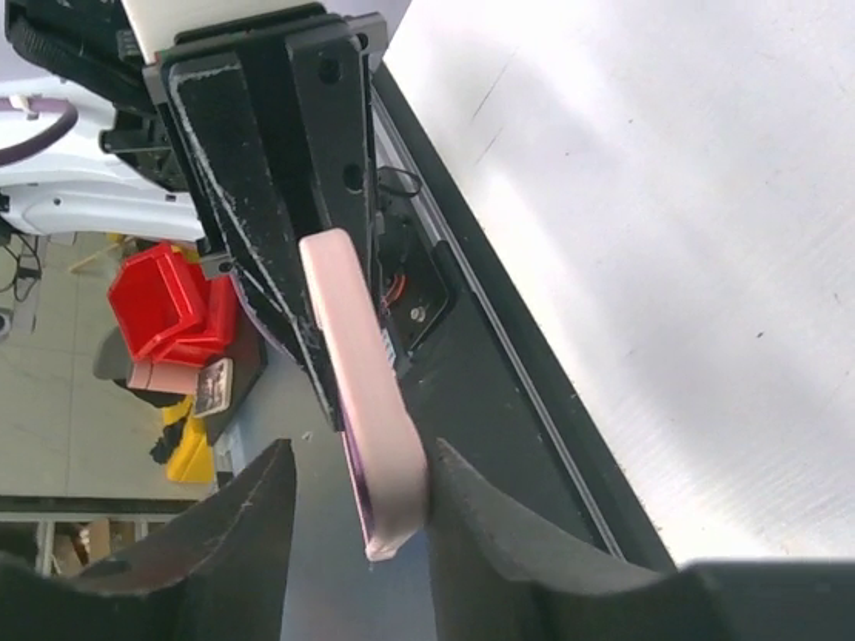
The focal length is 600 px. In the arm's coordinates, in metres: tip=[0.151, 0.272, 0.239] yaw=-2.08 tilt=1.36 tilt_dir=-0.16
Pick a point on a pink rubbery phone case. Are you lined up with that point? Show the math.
Pink rubbery phone case: pixel (384, 450)
Going straight down, the gripper lands at: (794, 492)
Gap right in the picture ≈ 0.027 m (measured in the arm's xy plane; from this camera angle, the point appears left of the landing spot)
Gap up in the picture ≈ -0.005 m (measured in the arm's xy plane; from this camera angle, the point appears above the landing spot)
Picture right, in the arm's axes = (cos(yaw), sin(yaw)) = (cos(-2.08), sin(-2.08)) = (-0.487, -0.873)
Picture up, in the arm's axes = (-sin(yaw), cos(yaw)) = (0.873, -0.487)
Move = gap right × picture right + gap up × picture up = 0.027 × (-0.487, -0.873) + (-0.005) × (0.873, -0.487) = (-0.018, -0.021) m
Goal = tip + move = (0.151, 0.272) + (-0.018, -0.021) = (0.133, 0.251) m
Length of the move = √((-0.018)² + (-0.021)²) = 0.028 m
Lined up (within 0.02 m)? 0.028 ≥ 0.02, so no
